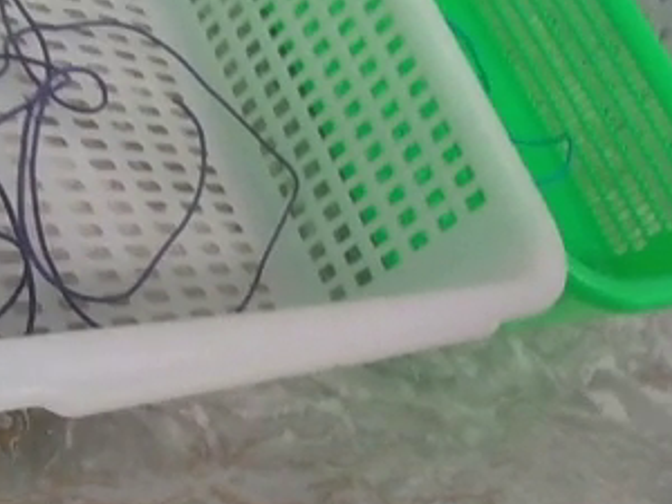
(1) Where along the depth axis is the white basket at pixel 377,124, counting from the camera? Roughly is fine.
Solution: 352 mm
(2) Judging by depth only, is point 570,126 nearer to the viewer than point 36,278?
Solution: Nope
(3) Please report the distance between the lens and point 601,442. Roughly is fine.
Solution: 447 mm
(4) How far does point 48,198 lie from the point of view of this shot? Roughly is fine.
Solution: 318 mm
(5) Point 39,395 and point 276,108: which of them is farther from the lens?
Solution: Point 276,108
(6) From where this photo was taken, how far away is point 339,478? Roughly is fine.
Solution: 331 mm
